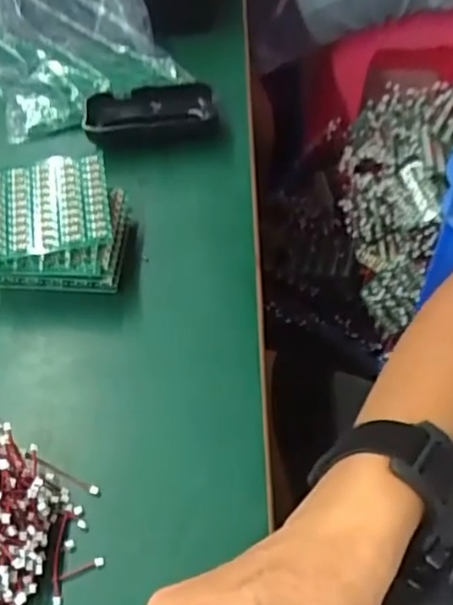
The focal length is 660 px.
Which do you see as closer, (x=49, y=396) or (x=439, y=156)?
(x=49, y=396)

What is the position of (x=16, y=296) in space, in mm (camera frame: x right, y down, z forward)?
(-152, -4, 463)

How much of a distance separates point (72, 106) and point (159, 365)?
271 millimetres

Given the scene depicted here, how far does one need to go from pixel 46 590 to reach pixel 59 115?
0.403m

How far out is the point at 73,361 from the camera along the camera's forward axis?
429 mm

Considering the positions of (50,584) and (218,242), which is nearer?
(50,584)

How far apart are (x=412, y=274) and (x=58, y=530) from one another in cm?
61.5

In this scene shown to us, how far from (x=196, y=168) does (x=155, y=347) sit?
17.5cm

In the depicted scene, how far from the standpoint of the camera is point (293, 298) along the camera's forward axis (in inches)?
36.60

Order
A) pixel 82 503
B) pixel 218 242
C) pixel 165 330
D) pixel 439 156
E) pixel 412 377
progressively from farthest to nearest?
1. pixel 439 156
2. pixel 218 242
3. pixel 165 330
4. pixel 82 503
5. pixel 412 377

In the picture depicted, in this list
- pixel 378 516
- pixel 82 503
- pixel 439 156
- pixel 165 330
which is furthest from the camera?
pixel 439 156

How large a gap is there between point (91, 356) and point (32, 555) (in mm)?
143

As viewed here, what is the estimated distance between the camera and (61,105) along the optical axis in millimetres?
581

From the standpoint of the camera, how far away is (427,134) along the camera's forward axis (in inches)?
34.84

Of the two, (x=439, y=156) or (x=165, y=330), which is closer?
(x=165, y=330)

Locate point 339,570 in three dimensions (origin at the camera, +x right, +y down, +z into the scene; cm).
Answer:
(4.1, 9.9, 23.8)

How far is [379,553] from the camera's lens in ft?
0.815

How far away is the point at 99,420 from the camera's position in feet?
1.314

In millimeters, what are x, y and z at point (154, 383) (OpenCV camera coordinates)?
(-48, 54, 426)

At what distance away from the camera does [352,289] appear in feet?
3.032

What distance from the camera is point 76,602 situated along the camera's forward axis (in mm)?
335

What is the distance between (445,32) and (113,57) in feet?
2.827

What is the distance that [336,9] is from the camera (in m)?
1.148
